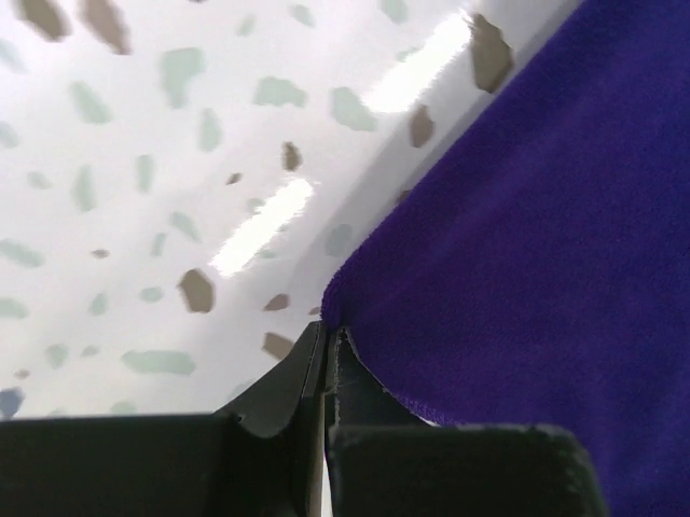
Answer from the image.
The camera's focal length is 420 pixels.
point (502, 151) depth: 14.9 centimeters
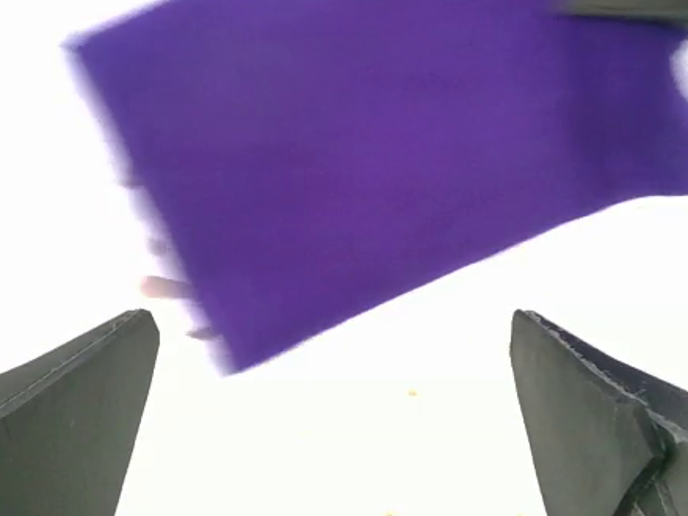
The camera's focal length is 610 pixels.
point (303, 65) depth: 26.8 centimeters
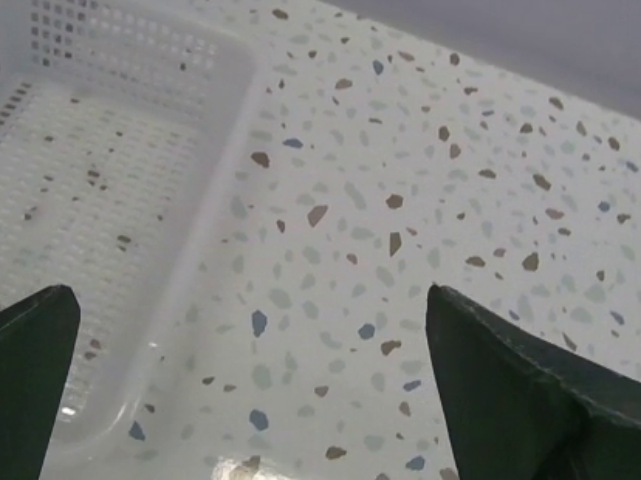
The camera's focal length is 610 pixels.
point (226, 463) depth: 42.1 centimeters
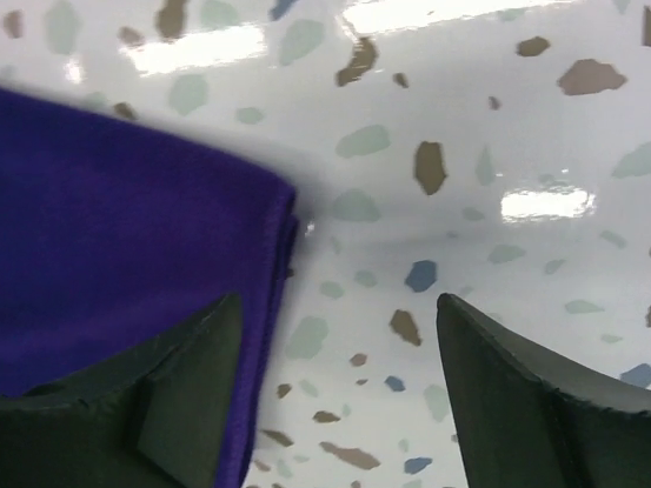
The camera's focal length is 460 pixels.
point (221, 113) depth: 18.8 centimeters
